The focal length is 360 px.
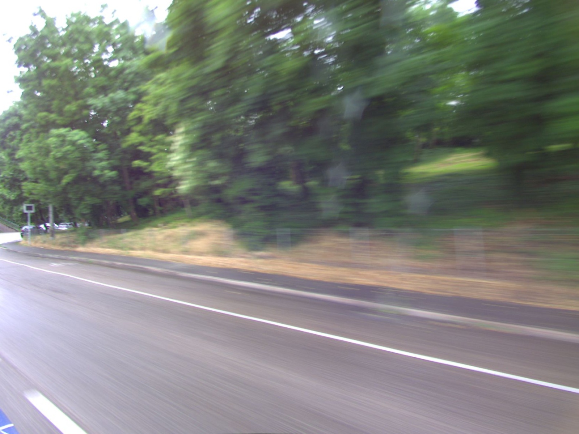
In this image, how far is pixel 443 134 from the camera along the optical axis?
8.75 m

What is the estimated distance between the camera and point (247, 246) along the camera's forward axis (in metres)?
11.9

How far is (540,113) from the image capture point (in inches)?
344

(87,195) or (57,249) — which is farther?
(57,249)

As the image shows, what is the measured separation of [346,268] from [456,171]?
10.6m

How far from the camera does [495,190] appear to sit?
37.4 feet

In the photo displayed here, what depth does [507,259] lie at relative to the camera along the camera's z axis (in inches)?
305

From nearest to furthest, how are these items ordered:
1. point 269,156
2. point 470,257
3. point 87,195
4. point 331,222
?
point 470,257, point 269,156, point 331,222, point 87,195

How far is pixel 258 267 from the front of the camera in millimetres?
11010

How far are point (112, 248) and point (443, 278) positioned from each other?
15685 mm

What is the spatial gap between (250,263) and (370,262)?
3984mm

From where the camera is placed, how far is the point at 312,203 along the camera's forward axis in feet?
52.9

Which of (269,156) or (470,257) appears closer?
(470,257)

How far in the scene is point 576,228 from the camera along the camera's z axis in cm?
791

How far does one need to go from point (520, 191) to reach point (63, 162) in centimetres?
2014

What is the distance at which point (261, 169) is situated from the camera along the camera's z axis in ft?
36.9

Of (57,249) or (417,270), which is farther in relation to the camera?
(57,249)

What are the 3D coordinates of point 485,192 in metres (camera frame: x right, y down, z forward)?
(5.81, -0.72, 11.25)

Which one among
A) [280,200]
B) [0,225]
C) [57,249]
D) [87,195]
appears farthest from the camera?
[0,225]

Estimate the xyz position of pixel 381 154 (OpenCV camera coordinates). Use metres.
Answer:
(2.19, -1.45, 8.79)

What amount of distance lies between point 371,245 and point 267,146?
388 centimetres

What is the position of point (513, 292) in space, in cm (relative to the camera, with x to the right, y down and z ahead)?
(415, 136, 707)

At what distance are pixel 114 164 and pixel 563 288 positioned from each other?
67.3 feet
